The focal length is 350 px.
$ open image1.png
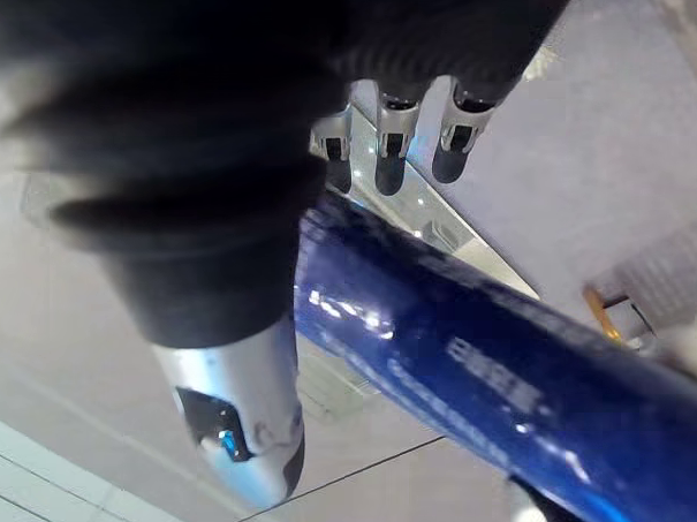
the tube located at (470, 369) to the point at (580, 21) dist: 49 centimeters
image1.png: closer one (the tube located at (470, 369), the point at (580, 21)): The tube located at (470, 369)
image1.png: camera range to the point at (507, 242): 59 centimeters
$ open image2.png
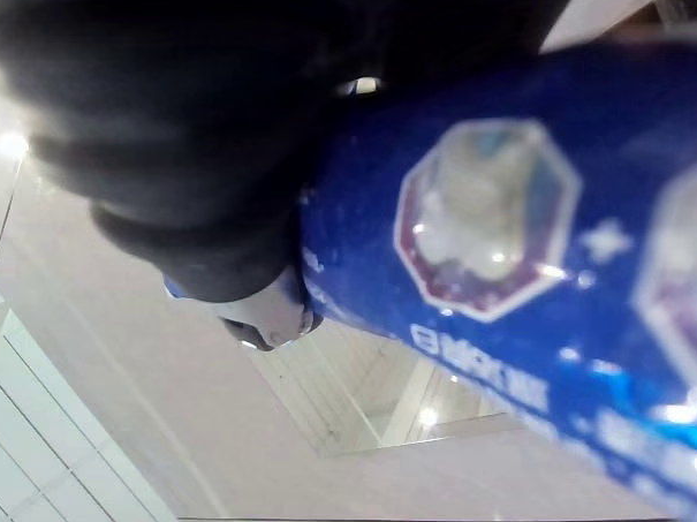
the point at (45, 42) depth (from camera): 4 centimeters
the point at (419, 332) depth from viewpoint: 7 centimeters
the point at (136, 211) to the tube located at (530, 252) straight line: 7 centimeters
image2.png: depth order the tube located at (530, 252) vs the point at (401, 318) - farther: The point at (401, 318)
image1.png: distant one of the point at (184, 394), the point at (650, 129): The point at (650, 129)
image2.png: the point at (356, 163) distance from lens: 7 centimeters
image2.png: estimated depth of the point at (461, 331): 6 centimeters
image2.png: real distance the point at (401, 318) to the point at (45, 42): 7 centimeters
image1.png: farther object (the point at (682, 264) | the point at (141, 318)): The point at (682, 264)
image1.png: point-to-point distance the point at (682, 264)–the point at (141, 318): 77 centimeters
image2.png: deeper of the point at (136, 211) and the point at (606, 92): The point at (136, 211)
